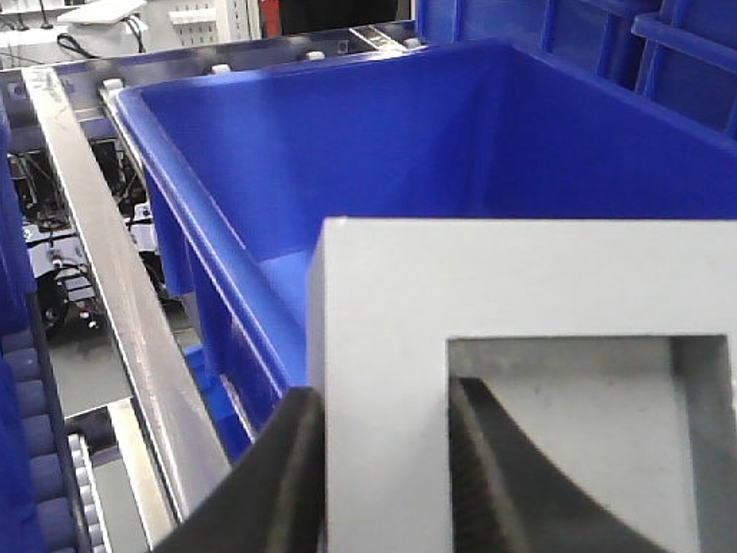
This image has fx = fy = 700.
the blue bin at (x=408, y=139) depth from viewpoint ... 24 inches.
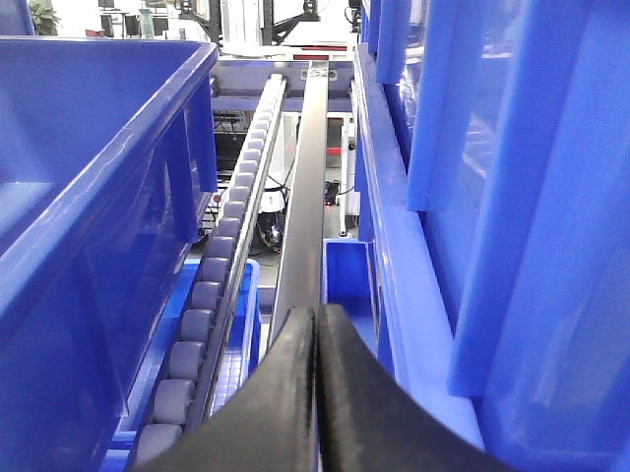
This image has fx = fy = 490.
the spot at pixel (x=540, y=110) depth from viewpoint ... 5 inches.
